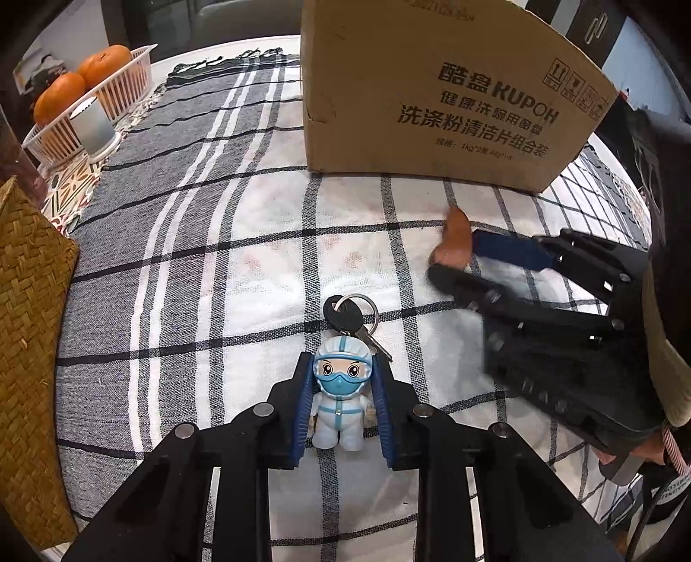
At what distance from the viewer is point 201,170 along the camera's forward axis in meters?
0.167

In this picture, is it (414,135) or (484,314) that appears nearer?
(484,314)

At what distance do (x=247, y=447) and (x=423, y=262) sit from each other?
13.6cm

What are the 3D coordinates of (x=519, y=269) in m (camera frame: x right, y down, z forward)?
(0.130, -0.018, 0.164)

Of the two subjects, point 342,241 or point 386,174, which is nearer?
point 342,241

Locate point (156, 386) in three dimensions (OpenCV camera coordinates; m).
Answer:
(-0.100, 0.050, 0.112)

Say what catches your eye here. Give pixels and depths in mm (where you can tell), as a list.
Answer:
- black-headed key (346, 318): 126 mm
- small white cylinder (93, 126)

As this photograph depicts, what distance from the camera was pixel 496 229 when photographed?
0.175m

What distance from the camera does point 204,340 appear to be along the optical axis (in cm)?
12.5

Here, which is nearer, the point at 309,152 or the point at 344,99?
the point at 344,99

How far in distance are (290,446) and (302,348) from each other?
6.4 cm

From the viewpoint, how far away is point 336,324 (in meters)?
0.124

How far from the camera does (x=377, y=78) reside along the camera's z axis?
0.338 ft

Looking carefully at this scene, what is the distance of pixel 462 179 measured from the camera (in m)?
0.185

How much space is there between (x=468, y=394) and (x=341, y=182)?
0.157 meters

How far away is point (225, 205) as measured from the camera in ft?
0.514

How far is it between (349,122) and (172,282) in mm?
139

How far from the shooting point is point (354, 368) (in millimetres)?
105
